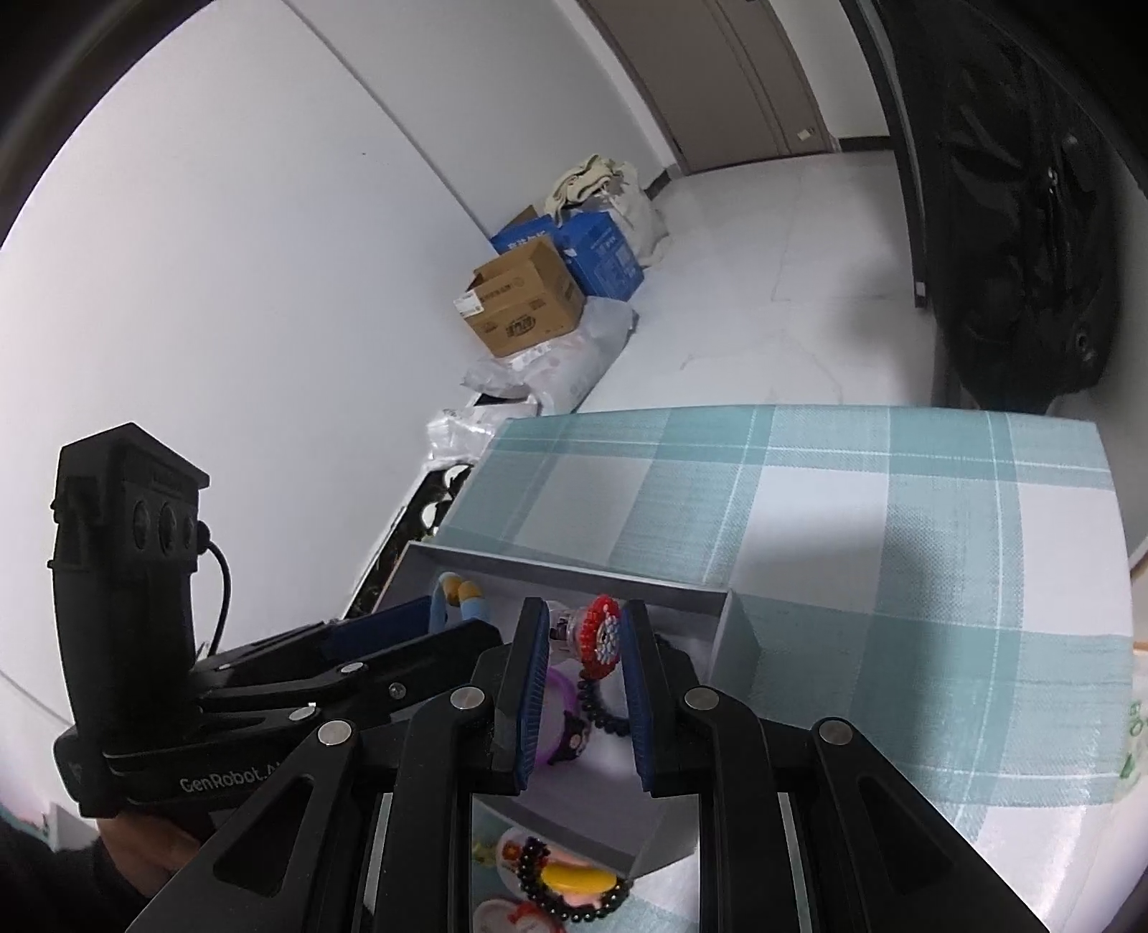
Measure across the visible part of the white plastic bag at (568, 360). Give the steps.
True span ≈ 39.7 cm
Opposite edges: (505, 397), (633, 323)
Apparent span = √((633 − 505)² + (397 − 323)²) = 148 px
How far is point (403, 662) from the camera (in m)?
0.114
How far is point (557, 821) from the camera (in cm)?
16.2
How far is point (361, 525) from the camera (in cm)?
100.2
